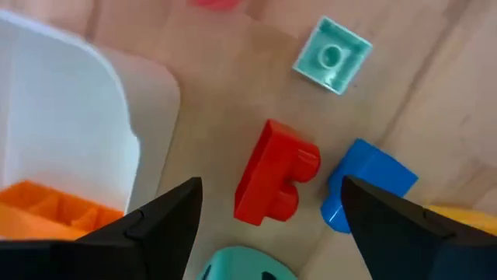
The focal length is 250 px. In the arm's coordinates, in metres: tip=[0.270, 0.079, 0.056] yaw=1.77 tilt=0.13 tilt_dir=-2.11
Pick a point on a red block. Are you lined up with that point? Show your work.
Red block: pixel (276, 175)
Spot straight below the gripper: (274, 156)
Error right in the image ≈ 0.002 m
Error up in the image ≈ -0.013 m
Image right, in the arm's axes = (cos(yaw), sin(yaw)) = (cos(1.77), sin(1.77)) = (-0.198, 0.980)
Image up, in the arm's axes = (-sin(yaw), cos(yaw)) = (-0.980, -0.198)
Move = error right × image right + error up × image up = 0.002 × (-0.198, 0.980) + (-0.013) × (-0.980, -0.198) = (0.012, 0.005) m
New position = tip + move = (0.270, 0.079) + (0.012, 0.005) = (0.282, 0.084) m
Length of the move = √(0.012² + 0.005²) = 0.013 m
Lined up (within 0.02 m)? 0.013 < 0.02, so yes
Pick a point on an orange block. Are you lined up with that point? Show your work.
Orange block: pixel (46, 205)
Spot straight below the gripper: (274, 156)
Error right in the image ≈ -0.169 m
Error up in the image ≈ -0.048 m
Image right, in the arm's axes = (cos(yaw), sin(yaw)) = (cos(1.77), sin(1.77)) = (-0.198, 0.980)
Image up, in the arm's axes = (-sin(yaw), cos(yaw)) = (-0.980, -0.198)
Move = error right × image right + error up × image up = -0.169 × (-0.198, 0.980) + (-0.048) × (-0.980, -0.198) = (0.081, -0.156) m
New position = tip + move = (0.270, 0.079) + (0.081, -0.156) = (0.351, -0.077) m
Length of the move = √(0.081² + (-0.156)²) = 0.176 m
Lined up (within 0.02 m)? 0.176 ≥ 0.02, so no
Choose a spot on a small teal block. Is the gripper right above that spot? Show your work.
Small teal block: pixel (333, 54)
Spot straight below the gripper: (274, 156)
Error right in the image ≈ 0.032 m
Error up in the image ≈ 0.057 m
Image right, in the arm's axes = (cos(yaw), sin(yaw)) = (cos(1.77), sin(1.77)) = (-0.198, 0.980)
Image up, in the arm's axes = (-sin(yaw), cos(yaw)) = (-0.980, -0.198)
Move = error right × image right + error up × image up = 0.032 × (-0.198, 0.980) + 0.057 × (-0.980, -0.198) = (-0.062, 0.020) m
New position = tip + move = (0.270, 0.079) + (-0.062, 0.020) = (0.208, 0.099) m
Length of the move = √((-0.062)² + 0.020²) = 0.065 m
Lined up (within 0.02 m)? 0.065 ≥ 0.02, so no
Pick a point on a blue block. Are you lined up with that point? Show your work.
Blue block: pixel (377, 169)
Spot straight below the gripper: (274, 156)
Error right in the image ≈ 0.060 m
Error up in the image ≈ -0.007 m
Image right, in the arm's axes = (cos(yaw), sin(yaw)) = (cos(1.77), sin(1.77)) = (-0.198, 0.980)
Image up, in the arm's axes = (-sin(yaw), cos(yaw)) = (-0.980, -0.198)
Move = error right × image right + error up × image up = 0.060 × (-0.198, 0.980) + (-0.007) × (-0.980, -0.198) = (-0.005, 0.060) m
New position = tip + move = (0.270, 0.079) + (-0.005, 0.060) = (0.265, 0.139) m
Length of the move = √((-0.005)² + 0.060²) = 0.060 m
Lined up (within 0.02 m)? 0.060 ≥ 0.02, so no
